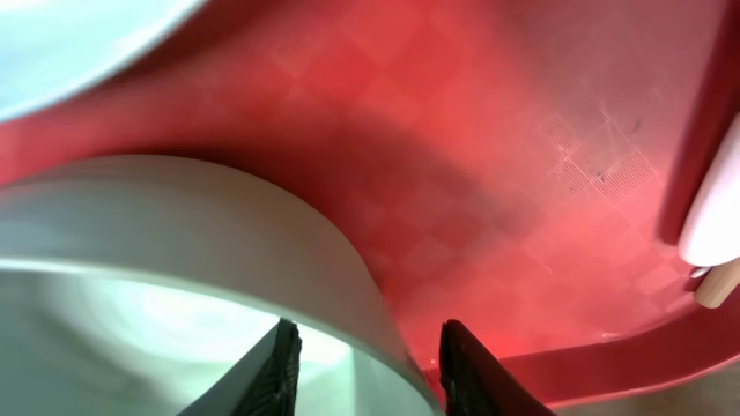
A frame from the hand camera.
**Question:** Answer this for the image: pixel column 717, row 333 closer to the camera than pixel column 261, row 73?
**Answer:** Nope.

**Question:** Looking at this photo, what's the depth of the bowl at column 174, row 242, in centimeters? Roughly is fine.
**Answer:** ~6 cm.

**Question:** Could you check which is nearer to the camera, pixel column 507, row 276 or pixel column 256, row 36?
**Answer:** Pixel column 256, row 36.

**Question:** What's the depth to pixel column 146, row 38, in centimeters? Roughly is fine.
**Answer:** ~7 cm.

**Question:** Need the closer of pixel column 42, row 370 and pixel column 364, row 43 to the camera.
**Answer:** Pixel column 364, row 43.

**Question:** how far is it the bowl at column 174, row 242 to pixel column 364, row 43
[centimeters] Roughly is fine.
**Answer:** ~5 cm.

